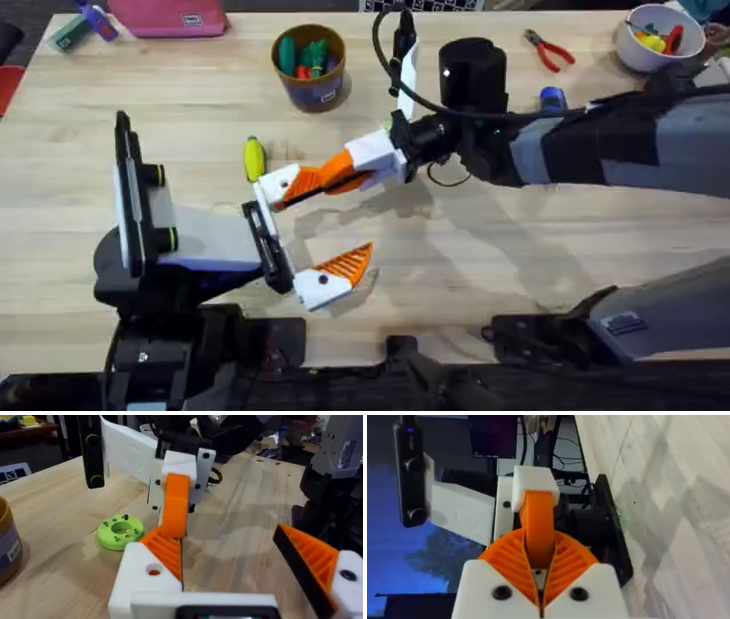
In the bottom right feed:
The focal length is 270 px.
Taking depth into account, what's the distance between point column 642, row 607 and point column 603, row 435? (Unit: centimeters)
31.3 centimeters

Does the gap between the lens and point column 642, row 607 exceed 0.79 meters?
no

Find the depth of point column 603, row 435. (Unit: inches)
20.1 inches

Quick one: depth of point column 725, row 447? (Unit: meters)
0.236 meters

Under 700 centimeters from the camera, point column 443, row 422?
yes

